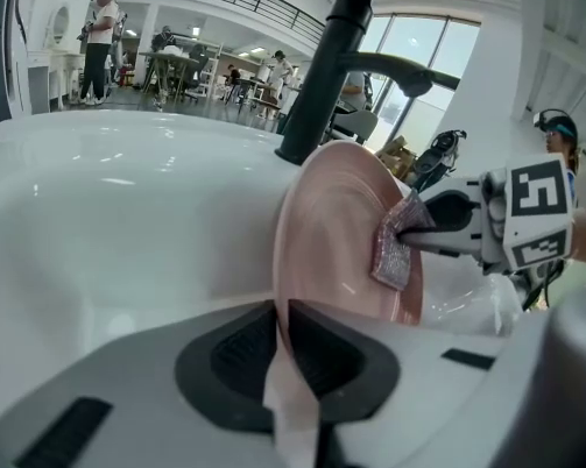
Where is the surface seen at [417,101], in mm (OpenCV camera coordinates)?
(2818, -2816, 2786)

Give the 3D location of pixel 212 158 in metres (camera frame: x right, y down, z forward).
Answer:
(-0.063, -0.059, 0.122)

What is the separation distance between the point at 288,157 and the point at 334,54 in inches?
4.40

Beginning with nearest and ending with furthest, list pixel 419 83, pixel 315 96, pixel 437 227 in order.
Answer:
pixel 419 83 < pixel 315 96 < pixel 437 227

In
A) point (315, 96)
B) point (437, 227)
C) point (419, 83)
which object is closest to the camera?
point (419, 83)

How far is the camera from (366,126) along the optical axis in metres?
1.502

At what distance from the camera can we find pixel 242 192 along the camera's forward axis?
0.116m

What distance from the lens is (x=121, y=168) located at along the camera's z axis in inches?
3.10

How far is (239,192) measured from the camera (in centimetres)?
11.5

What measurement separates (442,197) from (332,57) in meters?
0.196

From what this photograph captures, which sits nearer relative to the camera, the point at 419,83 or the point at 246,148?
the point at 419,83

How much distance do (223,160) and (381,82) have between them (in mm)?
5442

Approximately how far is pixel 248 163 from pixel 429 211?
0.728ft

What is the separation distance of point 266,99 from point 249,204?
8.935 feet

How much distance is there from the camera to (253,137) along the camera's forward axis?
0.589 feet

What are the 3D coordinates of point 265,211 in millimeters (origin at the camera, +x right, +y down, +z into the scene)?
(-20, -16, 120)

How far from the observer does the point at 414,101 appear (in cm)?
284.3

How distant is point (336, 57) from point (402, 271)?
24.3cm

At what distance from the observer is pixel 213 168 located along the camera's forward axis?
0.115 meters

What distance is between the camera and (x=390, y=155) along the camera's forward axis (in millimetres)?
2883

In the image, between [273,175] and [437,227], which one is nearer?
[273,175]

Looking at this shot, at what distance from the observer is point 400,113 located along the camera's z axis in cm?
313.7

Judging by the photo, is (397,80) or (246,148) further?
(246,148)
